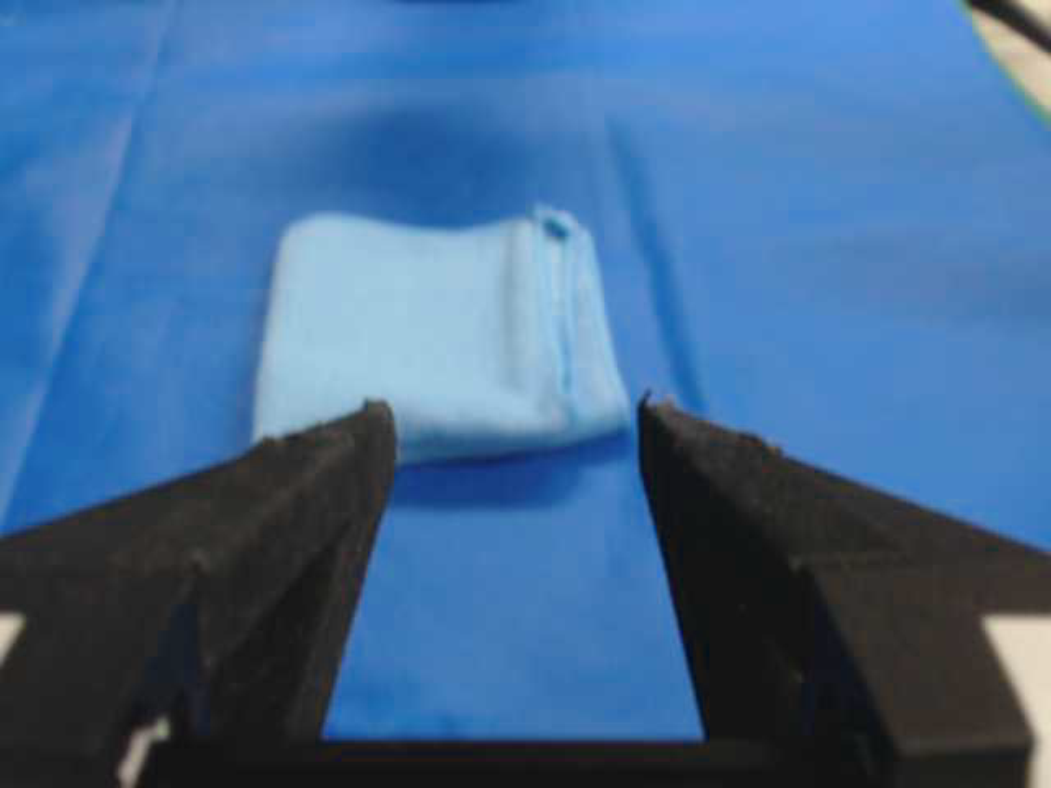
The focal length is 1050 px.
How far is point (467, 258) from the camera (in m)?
0.497
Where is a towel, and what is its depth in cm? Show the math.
Pixel: (431, 337)
Opposite edges: (261, 341), (609, 333)
Apparent size = sqrt((609 - 261)**2 + (341 - 333)**2) = 348 px
Actual size ~ 15.4 cm
Distance = focal length * actual size / apparent size = 1050 * 15.4 / 348 = 46.5 cm
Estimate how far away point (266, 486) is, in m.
0.117
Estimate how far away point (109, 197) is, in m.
0.559
